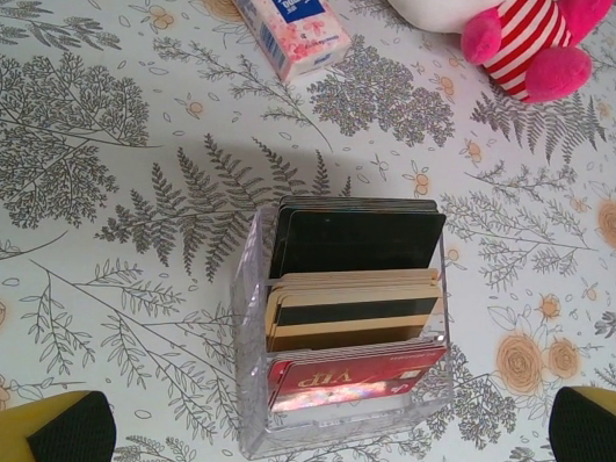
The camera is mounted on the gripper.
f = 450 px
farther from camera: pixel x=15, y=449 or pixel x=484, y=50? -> Pixel x=484, y=50.
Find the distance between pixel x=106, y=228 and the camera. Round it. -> 10 inches.
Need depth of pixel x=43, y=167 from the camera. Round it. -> 10 inches.
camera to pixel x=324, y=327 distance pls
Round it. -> 9 inches.
